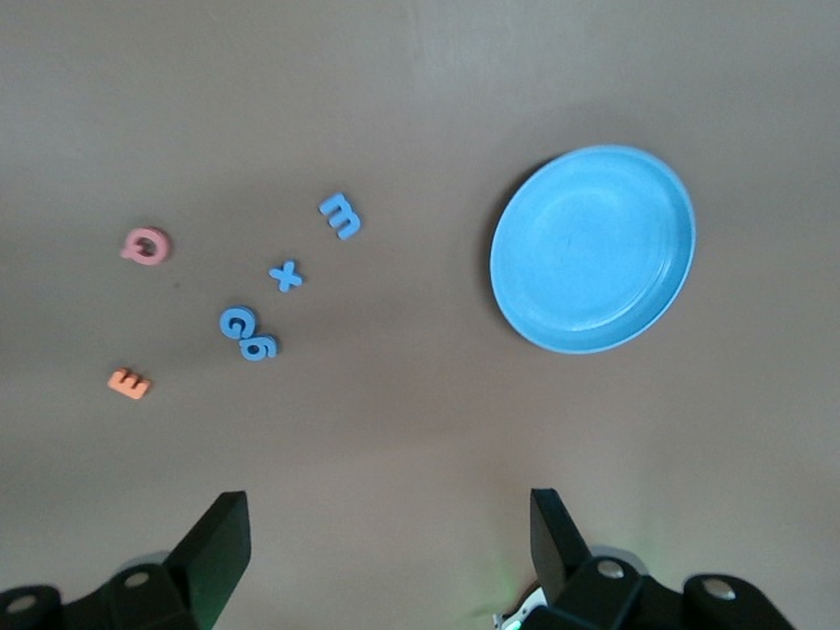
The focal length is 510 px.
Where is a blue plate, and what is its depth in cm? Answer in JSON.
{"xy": [593, 242], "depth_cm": 48.6}
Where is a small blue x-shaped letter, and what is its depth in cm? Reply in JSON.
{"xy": [284, 274], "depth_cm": 46.4}
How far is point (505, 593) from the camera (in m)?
0.651
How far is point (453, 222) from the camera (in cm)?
46.9
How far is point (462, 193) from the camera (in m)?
0.460
